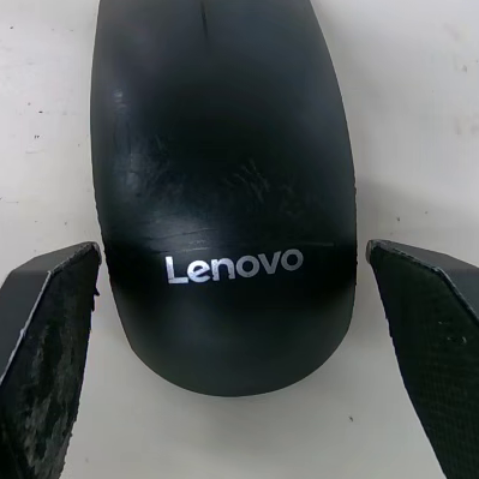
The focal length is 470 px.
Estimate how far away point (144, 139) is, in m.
0.10
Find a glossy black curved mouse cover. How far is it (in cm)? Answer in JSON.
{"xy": [225, 169], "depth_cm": 9.4}
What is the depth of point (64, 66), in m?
0.13
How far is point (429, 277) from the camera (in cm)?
7.7
